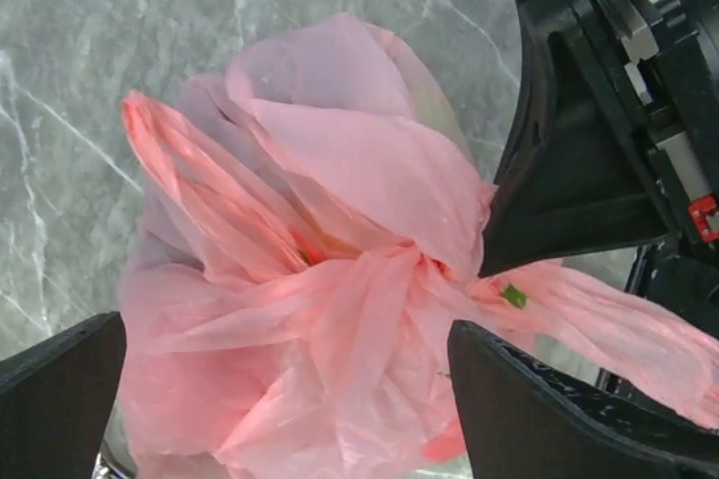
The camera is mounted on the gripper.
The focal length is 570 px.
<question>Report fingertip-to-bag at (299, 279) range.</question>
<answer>~0.089 metres.</answer>
